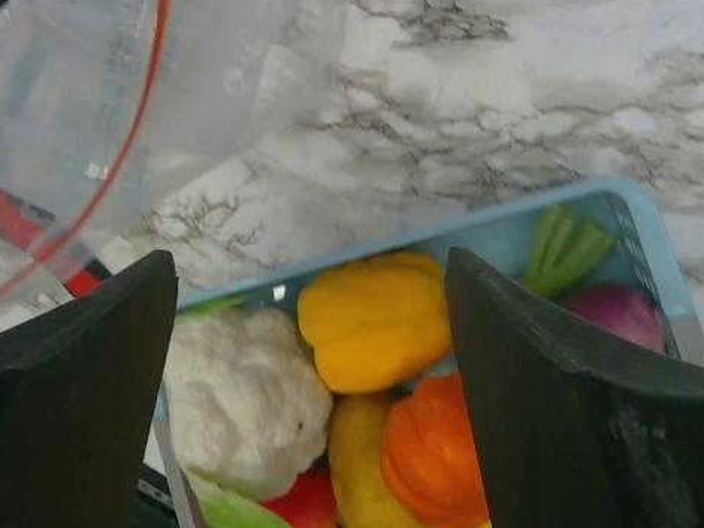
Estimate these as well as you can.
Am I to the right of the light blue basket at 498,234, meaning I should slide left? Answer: nope
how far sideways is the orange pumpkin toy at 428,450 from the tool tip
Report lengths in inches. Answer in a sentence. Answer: The left/right gap between the gripper fingers and the orange pumpkin toy at 428,450 measures 1.9 inches to the right.
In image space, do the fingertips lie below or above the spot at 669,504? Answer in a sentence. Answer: The fingertips appear above the spot at 669,504 in the photo.
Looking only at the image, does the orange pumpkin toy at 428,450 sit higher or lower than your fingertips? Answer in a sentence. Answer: The orange pumpkin toy at 428,450 is lower in the image.
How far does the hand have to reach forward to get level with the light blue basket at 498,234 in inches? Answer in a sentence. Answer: The approach-axis offset between the TCP and the light blue basket at 498,234 is 4.6 inches.
